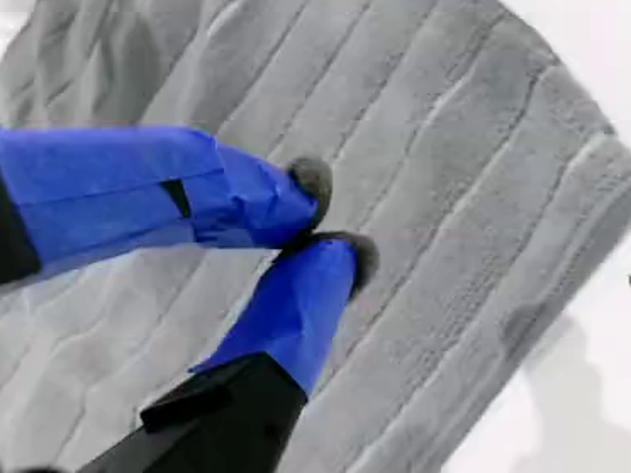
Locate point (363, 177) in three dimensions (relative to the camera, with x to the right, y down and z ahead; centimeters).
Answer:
(1.4, -1.8, 22.6)

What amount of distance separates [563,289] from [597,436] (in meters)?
0.038

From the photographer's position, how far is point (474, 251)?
208mm

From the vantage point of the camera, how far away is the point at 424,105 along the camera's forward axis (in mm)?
216

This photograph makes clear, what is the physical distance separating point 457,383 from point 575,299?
1.63 inches

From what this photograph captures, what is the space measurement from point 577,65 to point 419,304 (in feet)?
0.261

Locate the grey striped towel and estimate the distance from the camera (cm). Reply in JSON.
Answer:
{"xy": [418, 107], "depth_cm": 21.7}

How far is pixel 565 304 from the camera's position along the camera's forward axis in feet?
0.632

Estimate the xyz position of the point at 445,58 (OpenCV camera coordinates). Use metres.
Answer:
(0.037, -0.051, 0.214)

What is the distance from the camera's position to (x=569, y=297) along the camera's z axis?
192 mm

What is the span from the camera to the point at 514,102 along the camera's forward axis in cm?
20.1

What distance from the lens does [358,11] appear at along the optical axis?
0.232 meters

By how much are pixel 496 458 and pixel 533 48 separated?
0.367 ft

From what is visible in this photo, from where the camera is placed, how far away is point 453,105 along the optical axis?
0.692 feet

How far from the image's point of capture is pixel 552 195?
0.194 meters
